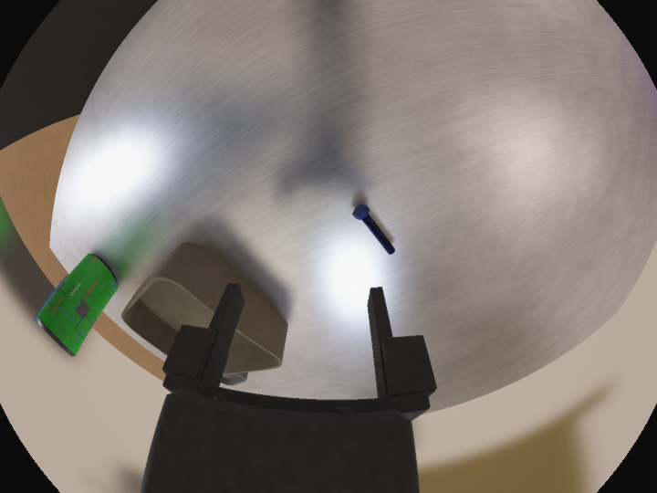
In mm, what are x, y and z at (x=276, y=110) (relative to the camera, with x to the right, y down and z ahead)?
(-28, -73, 105)

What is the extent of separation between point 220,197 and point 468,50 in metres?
0.180

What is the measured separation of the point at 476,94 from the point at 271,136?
123mm

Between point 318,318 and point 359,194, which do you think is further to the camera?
point 318,318

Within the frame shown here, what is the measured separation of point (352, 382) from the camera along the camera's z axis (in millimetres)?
315

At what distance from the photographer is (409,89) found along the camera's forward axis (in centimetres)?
9.5

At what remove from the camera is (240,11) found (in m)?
0.067

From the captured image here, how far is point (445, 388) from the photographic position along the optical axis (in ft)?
1.206

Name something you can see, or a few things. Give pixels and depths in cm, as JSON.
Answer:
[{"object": "tray", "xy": [206, 288], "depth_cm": 14.8}, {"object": "bolt", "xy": [363, 215], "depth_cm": 13.2}, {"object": "can", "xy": [89, 298], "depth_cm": 14.9}]

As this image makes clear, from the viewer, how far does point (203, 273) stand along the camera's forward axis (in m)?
0.151

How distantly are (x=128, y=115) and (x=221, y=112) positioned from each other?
0.083 metres

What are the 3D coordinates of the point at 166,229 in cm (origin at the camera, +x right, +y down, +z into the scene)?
(-13.4, -1.4, 15.4)

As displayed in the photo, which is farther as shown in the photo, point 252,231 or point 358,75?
point 252,231

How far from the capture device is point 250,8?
0.220 ft

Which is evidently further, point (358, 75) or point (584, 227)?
point (584, 227)

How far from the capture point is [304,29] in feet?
0.254

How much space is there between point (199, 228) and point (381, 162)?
137 mm

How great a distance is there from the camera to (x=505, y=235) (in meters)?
0.145
